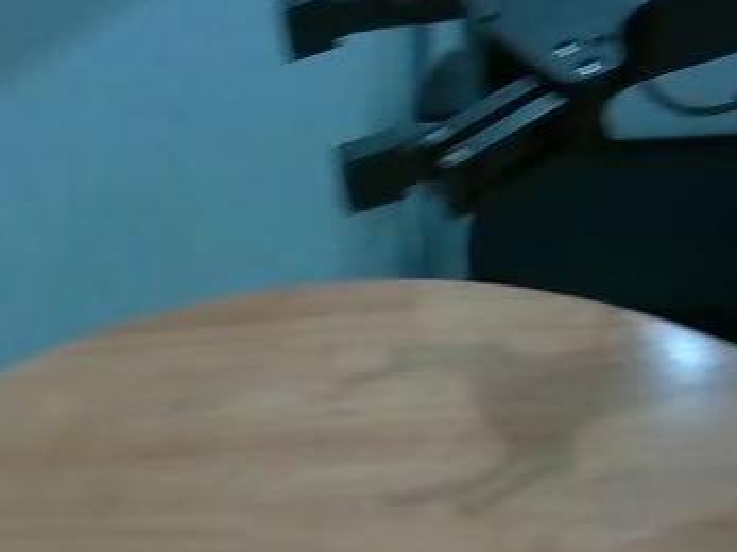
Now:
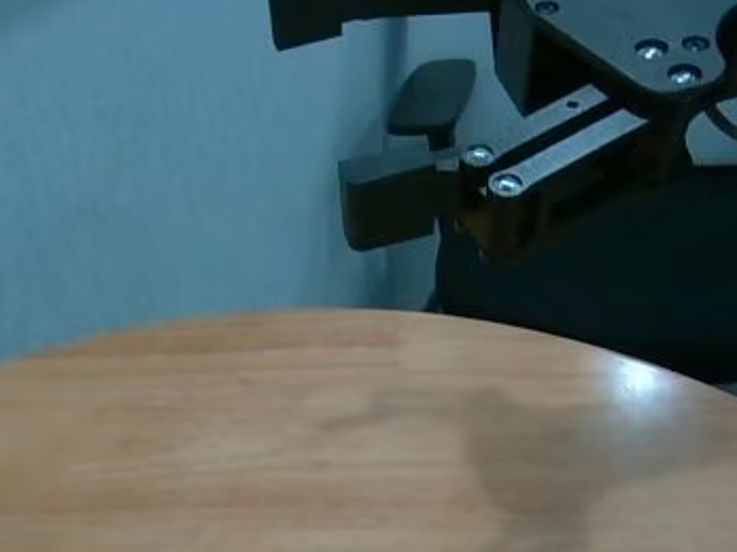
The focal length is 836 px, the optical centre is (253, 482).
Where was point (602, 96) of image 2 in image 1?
[535, 83]
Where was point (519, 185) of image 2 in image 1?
[462, 157]
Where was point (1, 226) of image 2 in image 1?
[59, 224]
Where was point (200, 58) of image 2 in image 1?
[232, 61]
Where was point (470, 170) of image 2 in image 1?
[426, 148]
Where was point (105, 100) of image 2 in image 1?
[146, 106]
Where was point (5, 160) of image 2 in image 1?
[61, 165]
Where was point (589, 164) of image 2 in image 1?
[520, 139]
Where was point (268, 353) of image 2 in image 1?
[299, 322]
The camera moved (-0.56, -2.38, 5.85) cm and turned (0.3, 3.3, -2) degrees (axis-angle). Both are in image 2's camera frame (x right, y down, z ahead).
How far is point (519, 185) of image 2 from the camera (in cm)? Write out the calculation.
Same point in image 1: (462, 157)
Lens distortion: small
Corrected for the turn = (462, 157) rotated by (-0.3, -3.3, 2) degrees = (422, 173)
Parallax in x = 422 - 519 = -97 px
Pixels from centre = 422 - 253 = 169 px
Depth = (focal length · move right - pixels from centre · move ahead) / parallax = (836 · (-0.56) - 169 · 5.85) / (-97) = (-468.16 - 988.65) / (-97) = -1456.81 / (-97) = 15.0 cm
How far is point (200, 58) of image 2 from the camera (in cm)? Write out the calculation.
Same point in image 1: (232, 61)
Lens distortion: small
Corrected for the turn = (232, 61) rotated by (-0.3, -3.3, 2) degrees = (198, 64)
Parallax in y = 64 - 58 = 6 px, too small to triangulate
Depth by eye ≈ 73.1 cm
